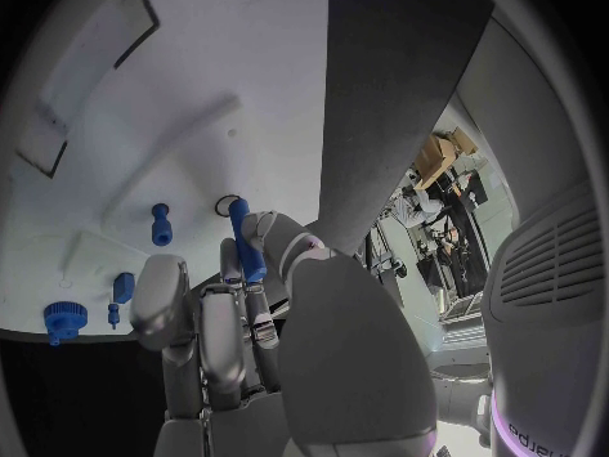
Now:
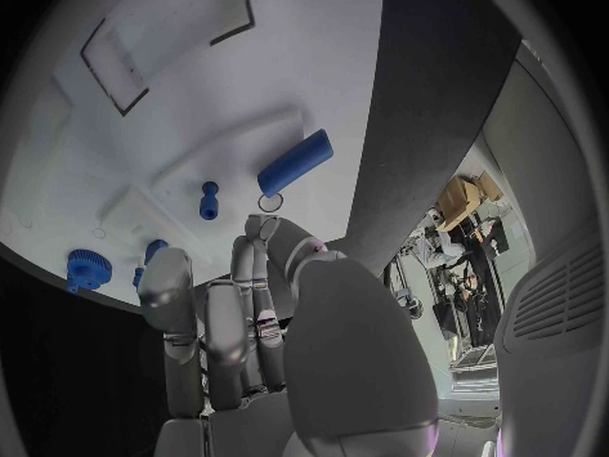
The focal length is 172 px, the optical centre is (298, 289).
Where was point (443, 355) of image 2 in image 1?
[431, 310]
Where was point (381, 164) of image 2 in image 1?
[347, 139]
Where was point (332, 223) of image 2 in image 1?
[302, 209]
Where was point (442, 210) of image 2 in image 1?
[418, 169]
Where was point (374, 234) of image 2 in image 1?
[348, 210]
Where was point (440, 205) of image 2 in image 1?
[416, 164]
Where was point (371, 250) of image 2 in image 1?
[347, 225]
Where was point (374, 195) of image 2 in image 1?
[343, 172]
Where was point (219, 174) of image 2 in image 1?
[166, 193]
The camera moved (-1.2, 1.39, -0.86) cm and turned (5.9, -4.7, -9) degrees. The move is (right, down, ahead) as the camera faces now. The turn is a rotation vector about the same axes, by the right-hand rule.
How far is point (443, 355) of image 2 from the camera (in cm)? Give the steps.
Same point in image 1: (431, 310)
Lens distortion: too large to triangulate
Depth ≈ 228.9 cm
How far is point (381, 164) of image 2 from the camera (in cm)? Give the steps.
Same point in image 1: (347, 139)
Lens distortion: too large to triangulate
Depth ≈ 13.8 cm
